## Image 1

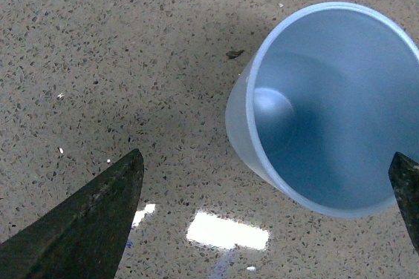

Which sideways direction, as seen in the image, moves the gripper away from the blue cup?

Left

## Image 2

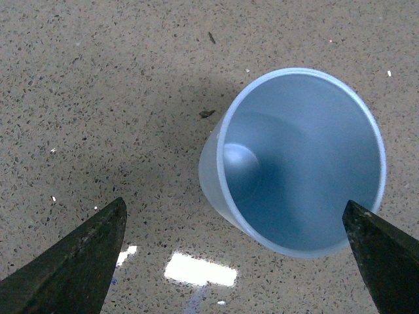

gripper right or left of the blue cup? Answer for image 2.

Left

